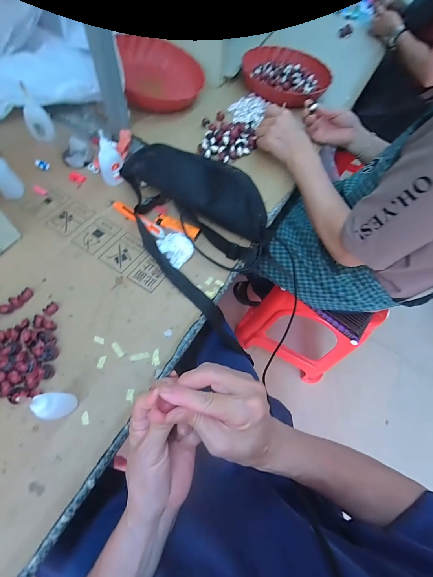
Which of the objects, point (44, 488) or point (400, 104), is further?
point (400, 104)

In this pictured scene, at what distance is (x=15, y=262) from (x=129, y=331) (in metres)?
0.218

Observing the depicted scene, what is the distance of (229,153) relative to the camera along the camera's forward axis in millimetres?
559

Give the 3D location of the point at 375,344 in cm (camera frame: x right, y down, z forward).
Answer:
(77.5, 27.2, 127.7)

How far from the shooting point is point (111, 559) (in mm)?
236

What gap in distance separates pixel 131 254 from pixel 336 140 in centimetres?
53.8

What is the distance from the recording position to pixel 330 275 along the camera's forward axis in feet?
1.877

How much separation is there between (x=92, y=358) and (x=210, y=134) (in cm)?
51.2

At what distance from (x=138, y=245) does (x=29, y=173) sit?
0.269 meters

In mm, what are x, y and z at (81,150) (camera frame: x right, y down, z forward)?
(-263, -271, 513)

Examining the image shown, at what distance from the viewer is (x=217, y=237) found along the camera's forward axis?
45.0 cm

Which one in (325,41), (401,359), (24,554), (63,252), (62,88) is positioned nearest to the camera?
(24,554)

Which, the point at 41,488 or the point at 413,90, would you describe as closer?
the point at 41,488

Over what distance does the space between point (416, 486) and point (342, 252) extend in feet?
1.104

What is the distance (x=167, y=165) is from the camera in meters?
0.470

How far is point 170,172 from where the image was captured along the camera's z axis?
469mm

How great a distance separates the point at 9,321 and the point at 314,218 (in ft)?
1.743

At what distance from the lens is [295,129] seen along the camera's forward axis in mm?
515

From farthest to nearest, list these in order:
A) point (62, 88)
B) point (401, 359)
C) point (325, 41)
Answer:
point (401, 359) → point (325, 41) → point (62, 88)

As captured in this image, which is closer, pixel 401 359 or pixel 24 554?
pixel 24 554

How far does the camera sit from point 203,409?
0.215 metres

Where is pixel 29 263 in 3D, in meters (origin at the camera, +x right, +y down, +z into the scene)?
(-0.292, -0.039, 0.410)

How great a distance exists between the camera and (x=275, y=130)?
0.527 metres
